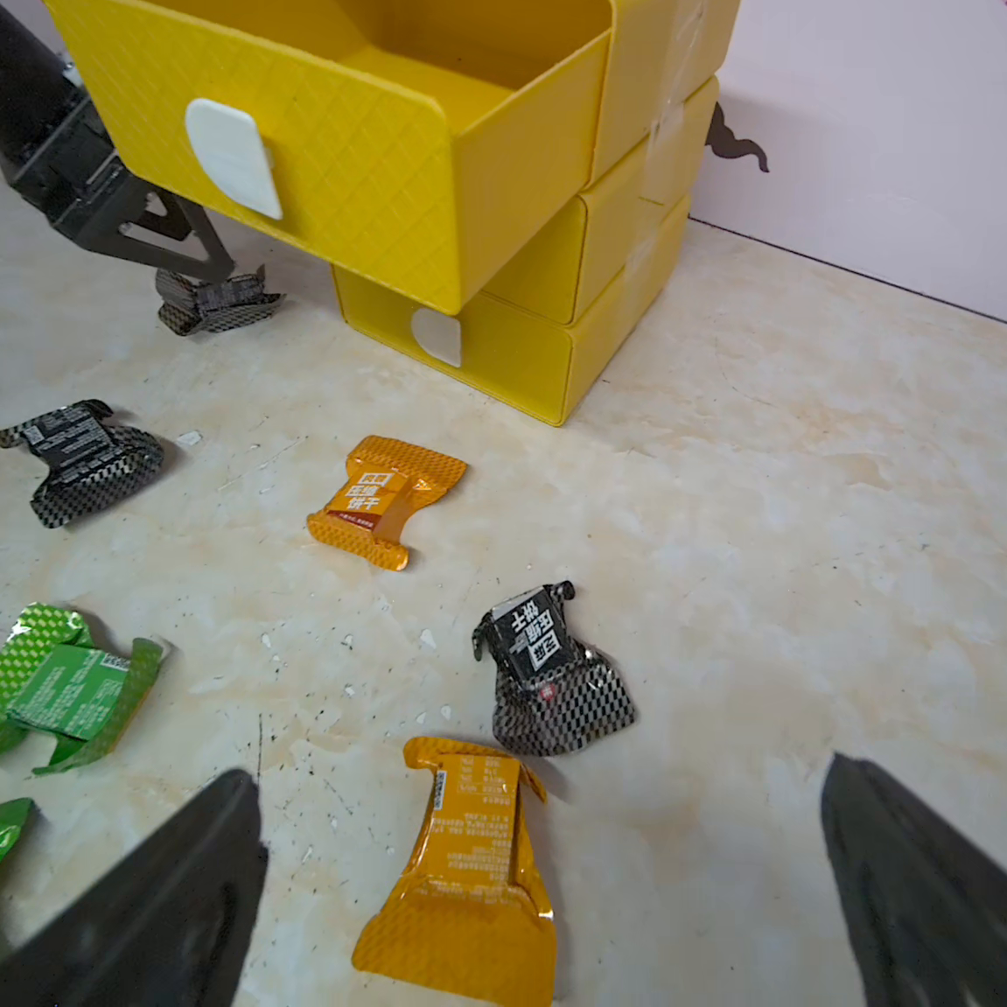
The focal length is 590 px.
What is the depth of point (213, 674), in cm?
27.8
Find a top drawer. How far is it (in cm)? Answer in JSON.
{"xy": [366, 35], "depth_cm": 34.5}
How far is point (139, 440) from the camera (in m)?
0.345
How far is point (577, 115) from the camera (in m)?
0.235
